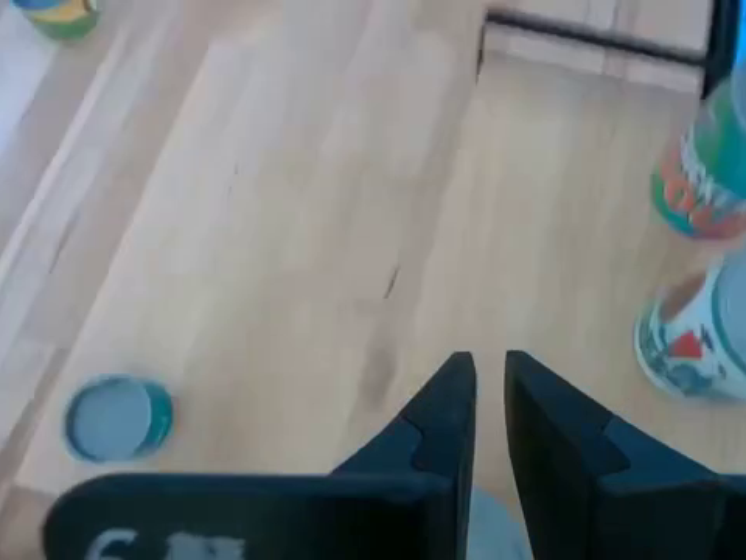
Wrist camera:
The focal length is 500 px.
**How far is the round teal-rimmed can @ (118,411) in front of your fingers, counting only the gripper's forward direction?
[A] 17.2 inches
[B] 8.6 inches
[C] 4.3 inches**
B

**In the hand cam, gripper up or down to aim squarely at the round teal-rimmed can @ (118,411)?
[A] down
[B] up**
A

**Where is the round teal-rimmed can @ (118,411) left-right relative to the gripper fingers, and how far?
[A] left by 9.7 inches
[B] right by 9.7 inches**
A

